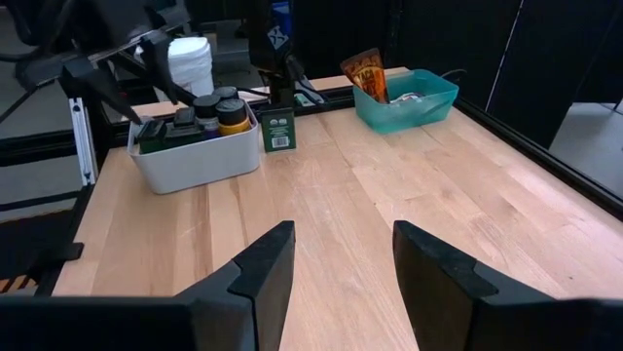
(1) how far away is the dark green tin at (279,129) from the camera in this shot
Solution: 21.8 in.
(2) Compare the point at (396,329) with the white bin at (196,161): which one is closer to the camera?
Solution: The point at (396,329).
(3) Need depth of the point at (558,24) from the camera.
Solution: 53.2 in.
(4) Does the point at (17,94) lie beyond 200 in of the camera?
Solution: No.
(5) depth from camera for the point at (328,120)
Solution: 26.3 in.
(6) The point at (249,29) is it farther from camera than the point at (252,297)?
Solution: Yes.
